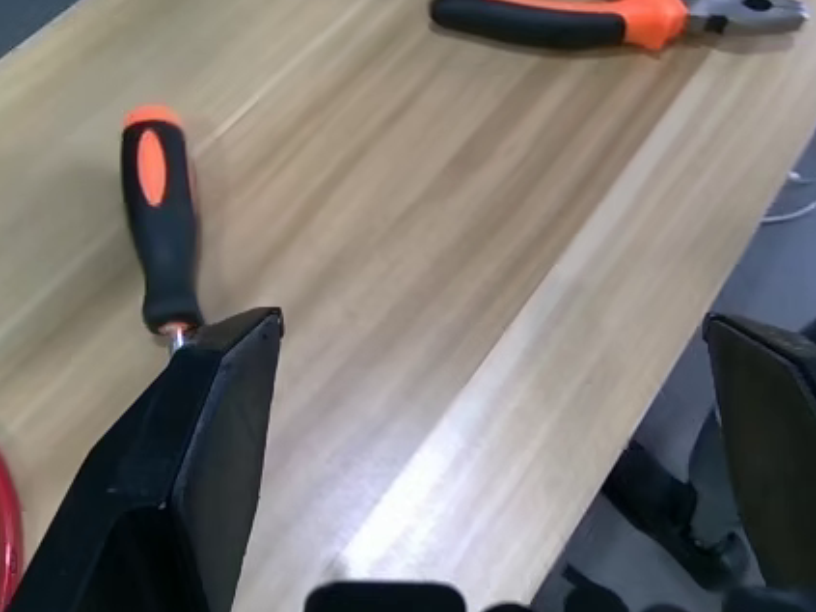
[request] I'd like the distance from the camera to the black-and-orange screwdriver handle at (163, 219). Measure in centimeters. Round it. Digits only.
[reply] 26
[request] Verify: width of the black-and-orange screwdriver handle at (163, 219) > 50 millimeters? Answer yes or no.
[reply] No
